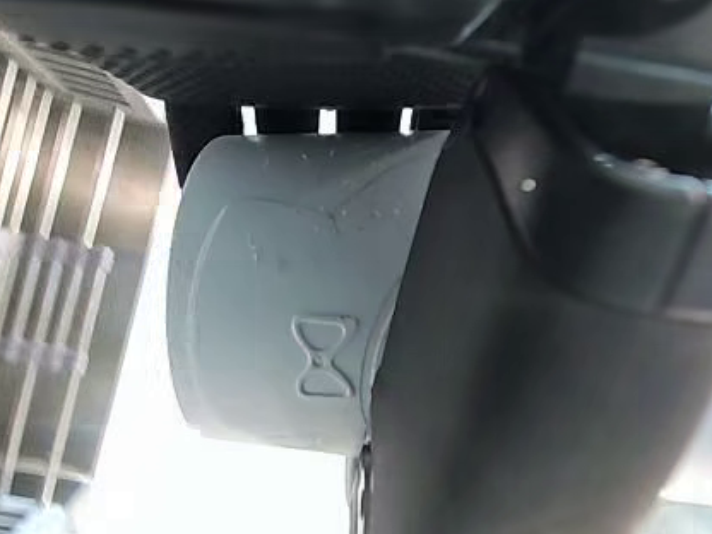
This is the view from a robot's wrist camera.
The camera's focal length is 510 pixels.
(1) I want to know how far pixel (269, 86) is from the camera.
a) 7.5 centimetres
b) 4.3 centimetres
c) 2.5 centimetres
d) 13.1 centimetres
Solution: a)
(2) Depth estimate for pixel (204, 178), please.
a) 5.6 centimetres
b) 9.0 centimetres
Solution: b)
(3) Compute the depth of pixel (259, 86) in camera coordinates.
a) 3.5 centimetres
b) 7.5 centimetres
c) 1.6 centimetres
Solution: b)
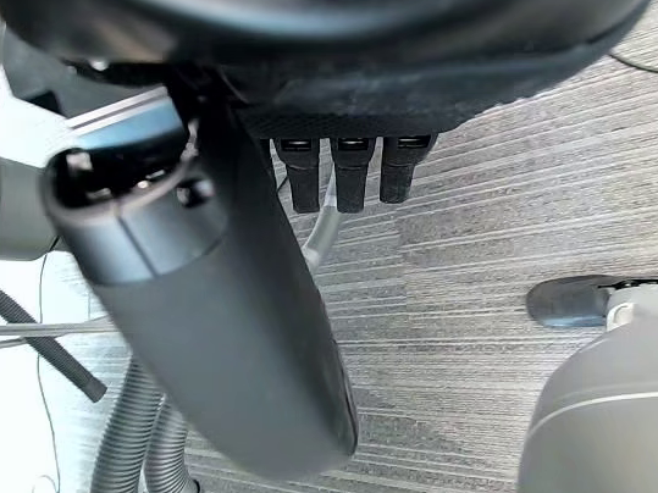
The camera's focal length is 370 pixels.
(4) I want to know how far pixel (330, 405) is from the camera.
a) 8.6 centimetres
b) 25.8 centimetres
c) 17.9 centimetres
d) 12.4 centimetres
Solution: a)
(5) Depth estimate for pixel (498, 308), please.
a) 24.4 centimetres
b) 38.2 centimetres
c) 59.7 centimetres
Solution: c)
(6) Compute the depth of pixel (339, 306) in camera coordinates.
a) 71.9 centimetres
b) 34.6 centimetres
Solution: a)
